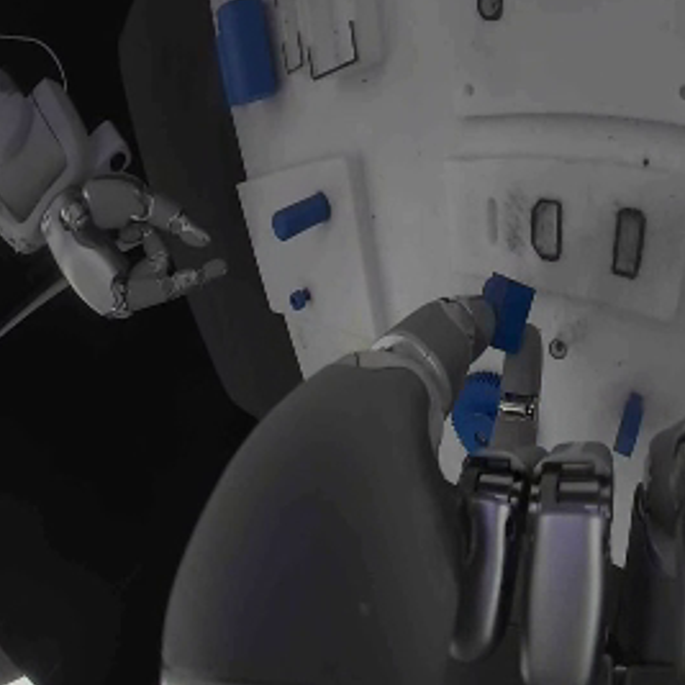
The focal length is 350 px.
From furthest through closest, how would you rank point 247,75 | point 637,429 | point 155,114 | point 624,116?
point 155,114
point 247,75
point 637,429
point 624,116

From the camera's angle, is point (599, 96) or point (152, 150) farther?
point (152, 150)

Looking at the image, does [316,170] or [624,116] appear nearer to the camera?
[624,116]

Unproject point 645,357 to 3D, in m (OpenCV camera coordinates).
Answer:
(0.140, 0.000, 0.121)

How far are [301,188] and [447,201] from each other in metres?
0.113

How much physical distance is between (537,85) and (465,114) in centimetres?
3.5

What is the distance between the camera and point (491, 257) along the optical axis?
161mm

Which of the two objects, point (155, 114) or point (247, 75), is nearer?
point (247, 75)

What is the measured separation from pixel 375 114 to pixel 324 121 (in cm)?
4.4

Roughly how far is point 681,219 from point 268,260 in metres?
0.294

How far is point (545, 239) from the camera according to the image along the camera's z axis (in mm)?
136

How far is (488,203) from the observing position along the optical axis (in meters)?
0.151

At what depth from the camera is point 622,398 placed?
0.446 feet

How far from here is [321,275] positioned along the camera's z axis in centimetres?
26.2

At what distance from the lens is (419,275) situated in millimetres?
211

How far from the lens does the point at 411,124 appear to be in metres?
0.175

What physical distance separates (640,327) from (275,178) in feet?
0.816

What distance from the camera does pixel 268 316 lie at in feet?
1.299

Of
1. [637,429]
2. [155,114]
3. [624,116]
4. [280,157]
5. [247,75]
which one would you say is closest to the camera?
[624,116]

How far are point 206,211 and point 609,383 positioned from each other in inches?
17.06

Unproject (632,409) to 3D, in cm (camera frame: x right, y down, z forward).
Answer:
(13.5, 2.1, 12.3)

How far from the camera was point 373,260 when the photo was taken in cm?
22.8

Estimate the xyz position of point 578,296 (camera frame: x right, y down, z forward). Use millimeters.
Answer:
(105, -20, 132)
